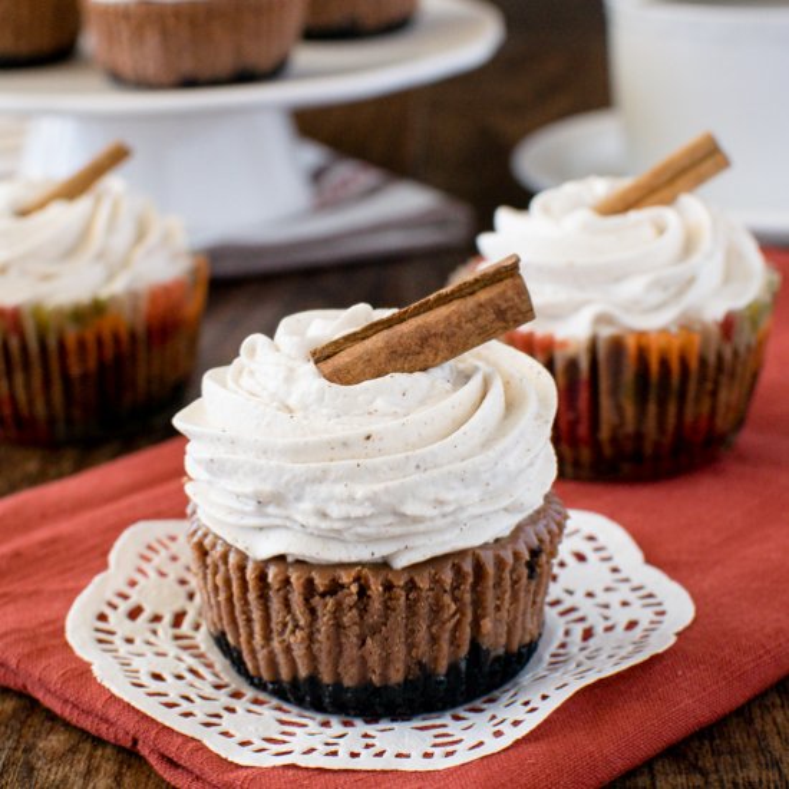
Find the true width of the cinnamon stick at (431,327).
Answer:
12 millimeters
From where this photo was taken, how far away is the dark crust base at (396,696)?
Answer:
429 millimeters
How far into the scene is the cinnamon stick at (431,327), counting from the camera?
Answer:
428 millimeters
